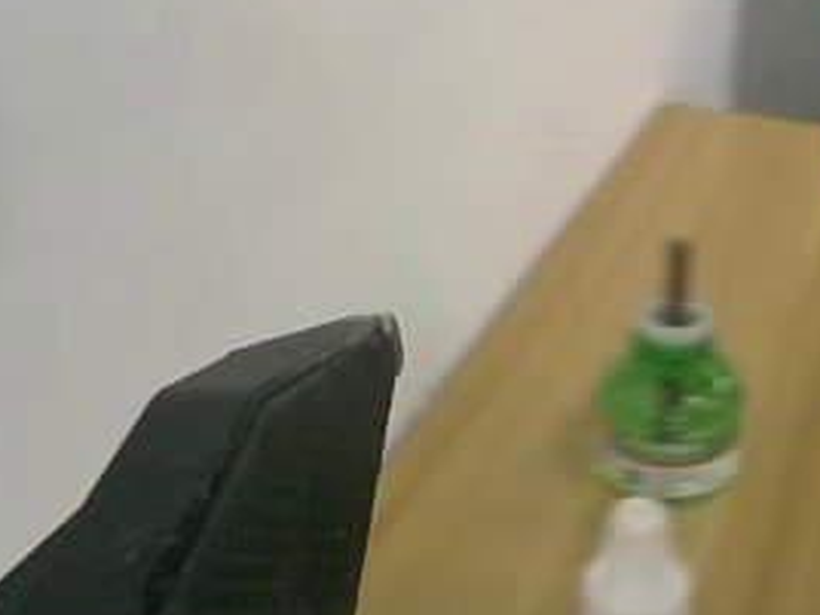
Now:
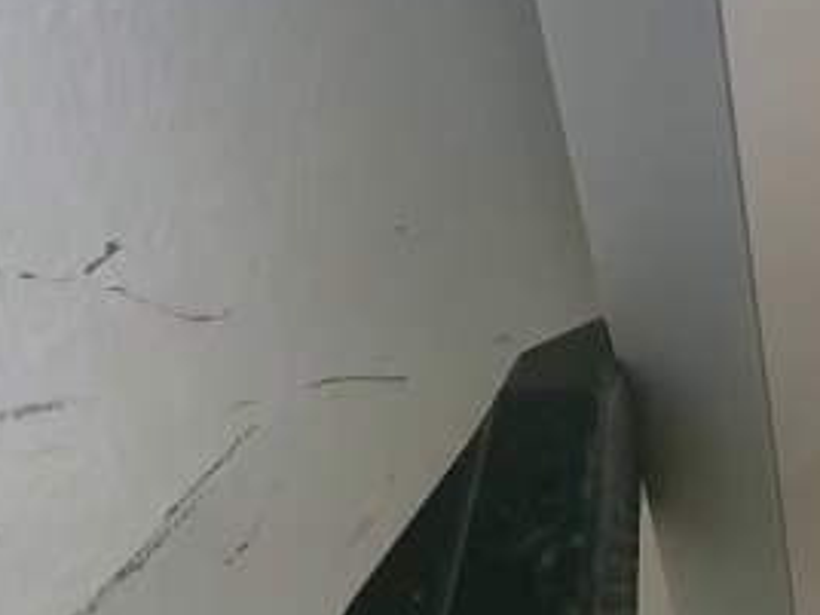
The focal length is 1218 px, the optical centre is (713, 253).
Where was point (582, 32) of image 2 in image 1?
out of view
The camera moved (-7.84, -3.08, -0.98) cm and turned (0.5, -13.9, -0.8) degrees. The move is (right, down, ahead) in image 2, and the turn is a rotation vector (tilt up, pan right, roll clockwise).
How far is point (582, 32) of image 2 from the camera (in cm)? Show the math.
In image 1: out of view, so can't triangulate
Depth by eye: about 7.4 cm
